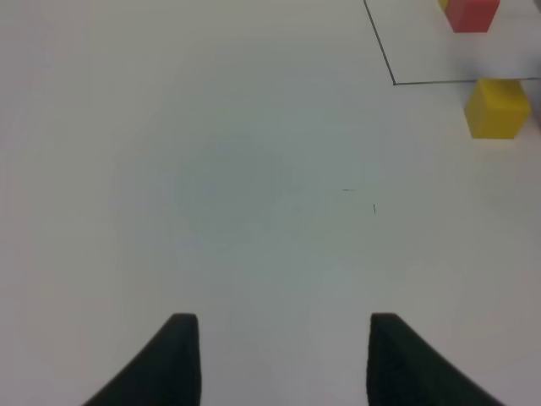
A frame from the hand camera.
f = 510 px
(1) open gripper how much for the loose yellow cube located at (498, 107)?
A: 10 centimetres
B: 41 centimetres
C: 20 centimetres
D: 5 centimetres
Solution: D: 5 centimetres
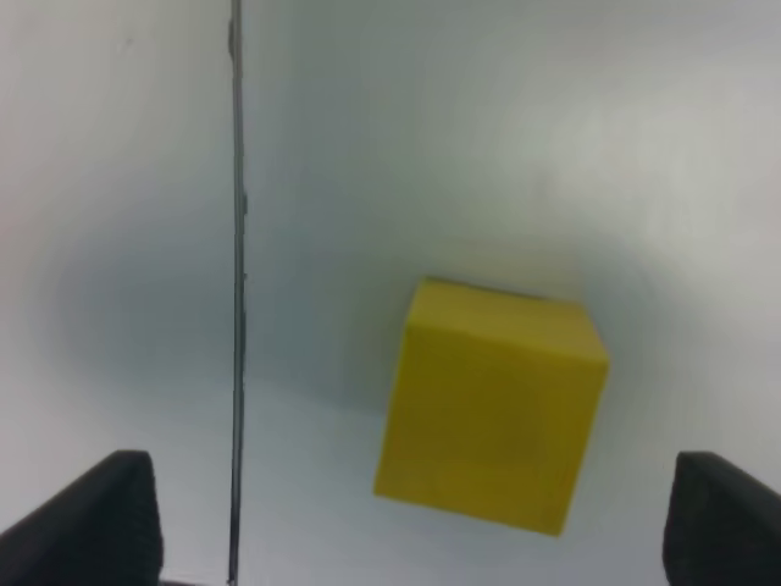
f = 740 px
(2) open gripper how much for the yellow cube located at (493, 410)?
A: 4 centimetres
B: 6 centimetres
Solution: A: 4 centimetres
